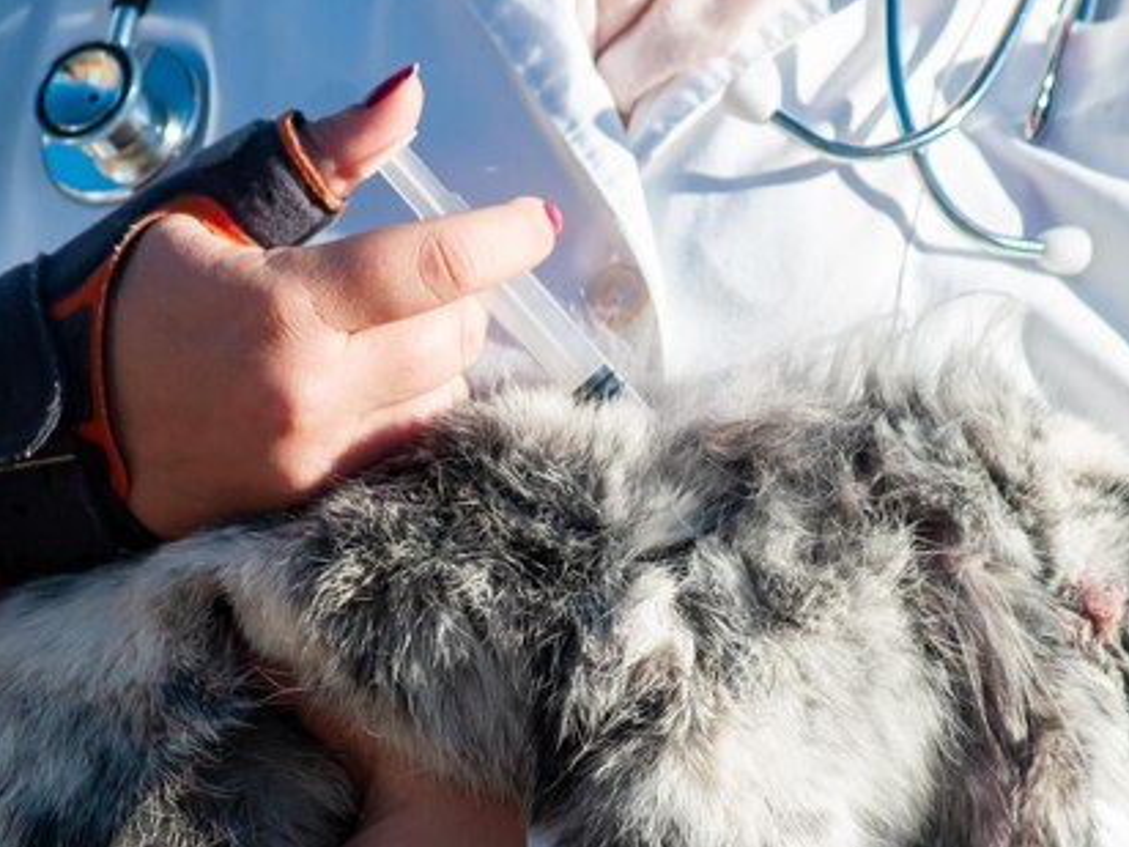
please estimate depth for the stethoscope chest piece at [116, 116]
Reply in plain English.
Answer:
The estimated depth of the stethoscope chest piece at [116, 116] from the camera is 656mm.
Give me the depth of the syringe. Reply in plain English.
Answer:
Measured from the camera, the syringe is 643mm away.
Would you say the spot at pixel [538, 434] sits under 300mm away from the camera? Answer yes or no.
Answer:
No.
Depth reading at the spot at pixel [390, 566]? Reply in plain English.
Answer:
The scene depth at the spot at pixel [390, 566] is 592mm.
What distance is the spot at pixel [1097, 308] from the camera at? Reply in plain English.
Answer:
Relative to the camera, the spot at pixel [1097, 308] sits at a depth of 719mm.
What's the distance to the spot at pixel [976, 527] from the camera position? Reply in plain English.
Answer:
The spot at pixel [976, 527] lies at roughly 614mm from the camera.
